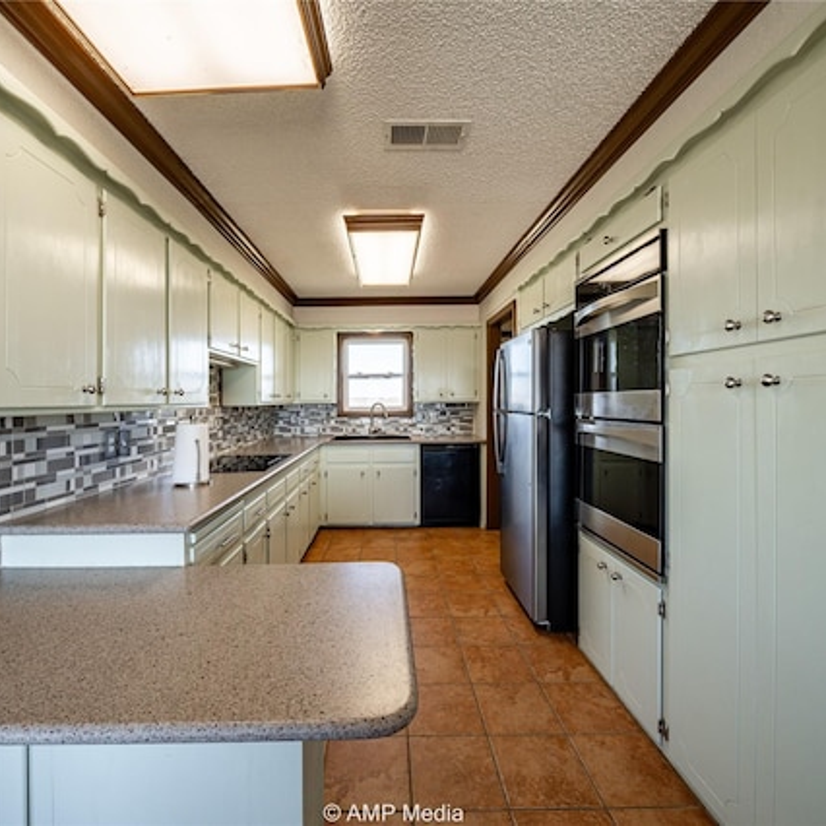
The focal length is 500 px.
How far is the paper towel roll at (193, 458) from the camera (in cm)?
244.5
